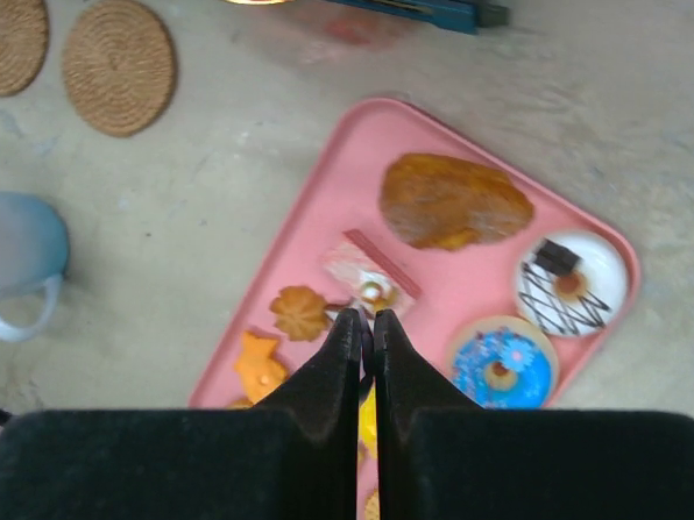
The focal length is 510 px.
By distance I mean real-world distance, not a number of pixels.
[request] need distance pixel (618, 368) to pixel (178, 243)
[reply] Approx. 330 millimeters.
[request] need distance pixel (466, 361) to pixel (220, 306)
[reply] Approx. 194 millimeters.
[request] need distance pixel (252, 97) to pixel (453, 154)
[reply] Approx. 151 millimeters.
